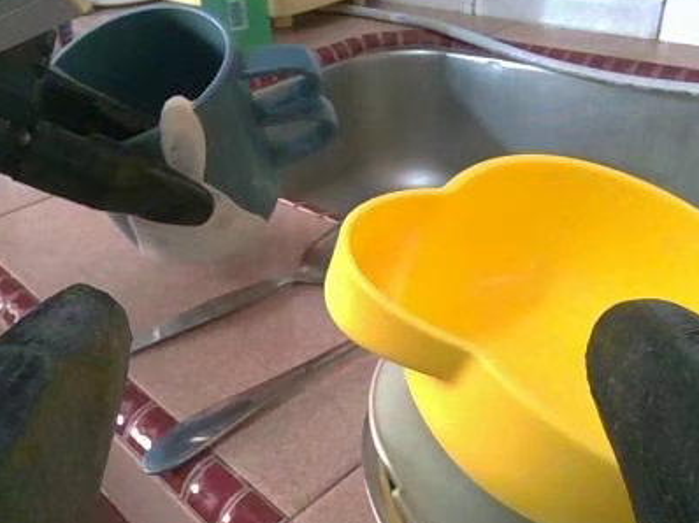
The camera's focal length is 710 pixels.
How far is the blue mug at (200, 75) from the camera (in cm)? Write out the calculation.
Actual size ≈ 9.6 cm
Opposite edges: (122, 16), (307, 156)
Size in pixels = √((307 - 122)² + (156 - 16)²) = 232 px
Depth = focal length × actual size / size in pixels = 710 × 9.6 / 232 = 29.4 cm
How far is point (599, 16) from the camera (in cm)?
63.9
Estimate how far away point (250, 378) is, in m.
0.275
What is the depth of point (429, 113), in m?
0.700
